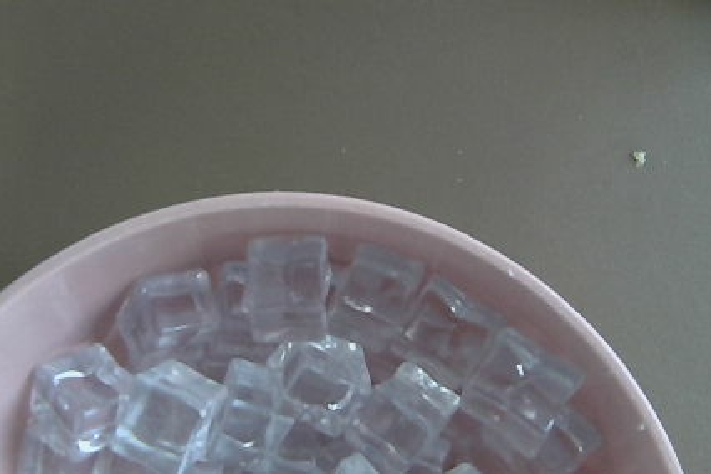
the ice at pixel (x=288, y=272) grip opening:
2.3 cm
